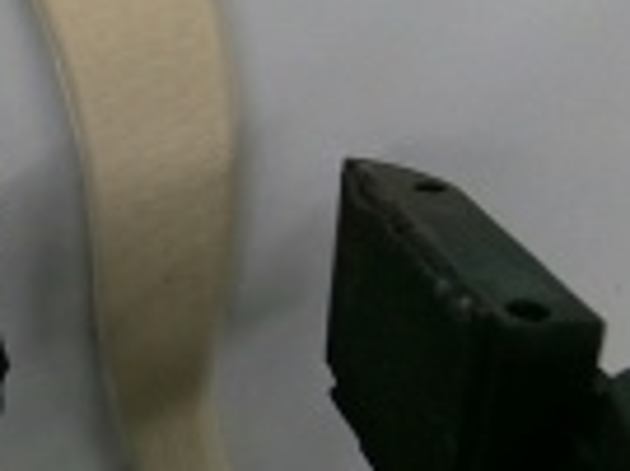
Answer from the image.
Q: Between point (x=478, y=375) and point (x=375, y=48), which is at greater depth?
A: Point (x=375, y=48)
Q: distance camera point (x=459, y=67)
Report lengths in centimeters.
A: About 12.0 cm
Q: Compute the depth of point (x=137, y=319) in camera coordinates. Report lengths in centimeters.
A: About 11.4 cm
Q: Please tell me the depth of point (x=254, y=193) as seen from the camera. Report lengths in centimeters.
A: About 11.7 cm
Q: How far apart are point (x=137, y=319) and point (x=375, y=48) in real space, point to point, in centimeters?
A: About 4.0 cm
